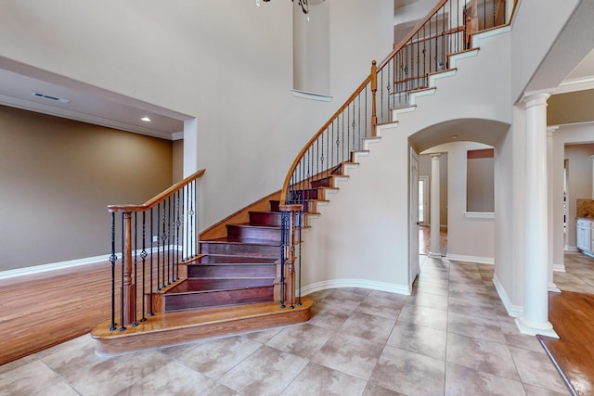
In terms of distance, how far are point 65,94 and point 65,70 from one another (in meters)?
2.00

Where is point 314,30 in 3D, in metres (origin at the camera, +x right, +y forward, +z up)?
(0.35, 5.09, 3.39)

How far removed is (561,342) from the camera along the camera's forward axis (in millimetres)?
2137

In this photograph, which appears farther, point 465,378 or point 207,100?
point 207,100

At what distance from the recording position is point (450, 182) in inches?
200

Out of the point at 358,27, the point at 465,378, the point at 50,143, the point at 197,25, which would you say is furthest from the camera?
the point at 358,27

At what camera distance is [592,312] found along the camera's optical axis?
2.72m

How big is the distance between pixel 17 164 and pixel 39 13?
3067 millimetres

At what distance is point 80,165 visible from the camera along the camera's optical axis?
4582 mm

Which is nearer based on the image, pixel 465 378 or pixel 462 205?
pixel 465 378

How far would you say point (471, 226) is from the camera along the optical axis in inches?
195

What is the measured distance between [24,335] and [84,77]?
2.41 m

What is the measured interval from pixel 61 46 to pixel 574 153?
8846 mm

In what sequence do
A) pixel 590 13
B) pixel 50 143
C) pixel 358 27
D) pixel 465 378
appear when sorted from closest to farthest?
pixel 590 13, pixel 465 378, pixel 50 143, pixel 358 27

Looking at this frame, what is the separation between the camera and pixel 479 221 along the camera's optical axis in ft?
16.1

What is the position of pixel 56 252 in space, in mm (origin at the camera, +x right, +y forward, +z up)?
(-4075, 4270, -926)

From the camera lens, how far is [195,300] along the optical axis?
2543 mm

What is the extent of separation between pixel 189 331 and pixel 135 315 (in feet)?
1.61

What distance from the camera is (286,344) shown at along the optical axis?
7.06 feet

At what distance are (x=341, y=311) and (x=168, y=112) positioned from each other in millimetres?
3080

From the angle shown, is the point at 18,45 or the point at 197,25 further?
the point at 197,25

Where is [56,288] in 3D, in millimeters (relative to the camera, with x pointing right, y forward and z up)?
(-3208, 3361, -1212)

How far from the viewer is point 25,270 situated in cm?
396
